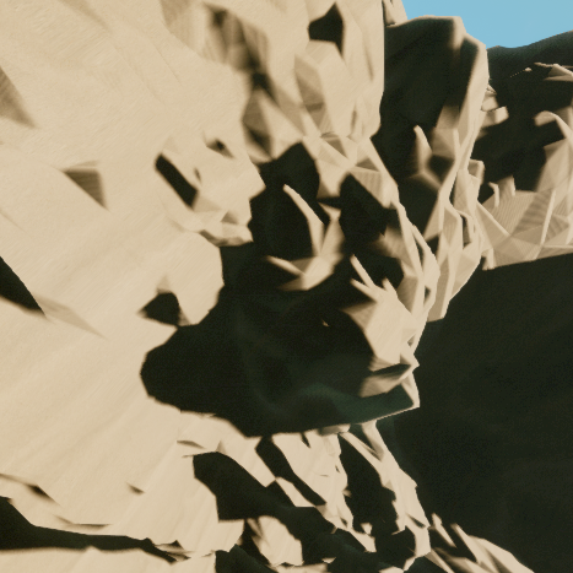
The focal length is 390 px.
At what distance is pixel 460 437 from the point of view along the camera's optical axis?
2281cm

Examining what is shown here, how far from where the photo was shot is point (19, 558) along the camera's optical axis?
765 cm

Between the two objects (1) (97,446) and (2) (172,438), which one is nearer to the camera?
(1) (97,446)

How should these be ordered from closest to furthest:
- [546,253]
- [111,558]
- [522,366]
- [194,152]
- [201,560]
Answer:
1. [194,152]
2. [111,558]
3. [201,560]
4. [546,253]
5. [522,366]

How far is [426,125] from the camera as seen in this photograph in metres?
12.7

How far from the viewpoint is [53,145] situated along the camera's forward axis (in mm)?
6083

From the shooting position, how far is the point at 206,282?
9290mm

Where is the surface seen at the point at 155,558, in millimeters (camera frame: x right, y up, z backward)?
(-3733, -7725, -10713)

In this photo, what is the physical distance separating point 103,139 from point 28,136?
111 centimetres

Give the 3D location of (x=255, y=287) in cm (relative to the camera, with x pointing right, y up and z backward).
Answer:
(-82, -5, -1020)

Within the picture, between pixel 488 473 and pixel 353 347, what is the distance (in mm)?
17599

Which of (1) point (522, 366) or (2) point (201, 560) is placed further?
(1) point (522, 366)

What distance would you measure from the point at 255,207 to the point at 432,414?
1854cm

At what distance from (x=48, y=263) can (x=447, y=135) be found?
11.9 meters

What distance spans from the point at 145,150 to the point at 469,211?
1275 centimetres

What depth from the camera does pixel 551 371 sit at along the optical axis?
2067cm

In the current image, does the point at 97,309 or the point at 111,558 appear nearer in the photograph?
the point at 97,309

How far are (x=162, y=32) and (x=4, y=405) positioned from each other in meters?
6.95

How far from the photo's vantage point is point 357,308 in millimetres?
9541

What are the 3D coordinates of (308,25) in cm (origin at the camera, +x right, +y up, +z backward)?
(46, 575, -889)

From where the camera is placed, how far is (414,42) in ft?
38.4

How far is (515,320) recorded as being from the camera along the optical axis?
2056cm

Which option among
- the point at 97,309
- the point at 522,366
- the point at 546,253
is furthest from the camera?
the point at 522,366
